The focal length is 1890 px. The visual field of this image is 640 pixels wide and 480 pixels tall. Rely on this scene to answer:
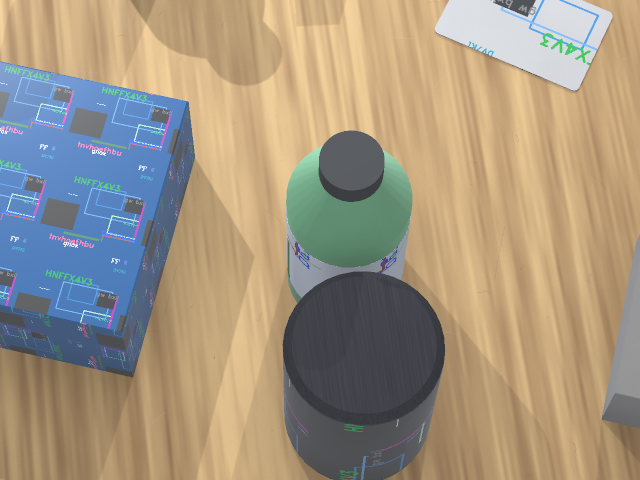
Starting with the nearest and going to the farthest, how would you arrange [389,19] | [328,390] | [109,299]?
1. [328,390]
2. [109,299]
3. [389,19]

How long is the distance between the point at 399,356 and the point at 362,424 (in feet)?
0.116

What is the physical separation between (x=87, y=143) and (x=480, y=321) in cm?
22.2

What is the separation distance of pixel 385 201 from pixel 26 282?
0.179 meters

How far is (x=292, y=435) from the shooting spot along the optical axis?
0.930 meters

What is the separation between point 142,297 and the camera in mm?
938

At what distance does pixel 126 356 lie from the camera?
0.932m

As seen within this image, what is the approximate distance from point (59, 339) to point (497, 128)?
0.265m

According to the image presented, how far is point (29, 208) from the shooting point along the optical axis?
92.4 centimetres

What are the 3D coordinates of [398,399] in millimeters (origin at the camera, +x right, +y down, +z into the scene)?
(35, 72, 846)

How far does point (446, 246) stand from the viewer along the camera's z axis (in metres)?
0.993

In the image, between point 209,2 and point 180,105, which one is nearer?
point 180,105

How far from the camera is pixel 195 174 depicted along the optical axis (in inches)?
39.66

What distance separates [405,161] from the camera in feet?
3.319

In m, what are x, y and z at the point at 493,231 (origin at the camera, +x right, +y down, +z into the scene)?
(0.092, -0.004, 0.997)

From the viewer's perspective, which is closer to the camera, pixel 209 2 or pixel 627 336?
pixel 627 336

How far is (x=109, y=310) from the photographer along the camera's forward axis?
905mm
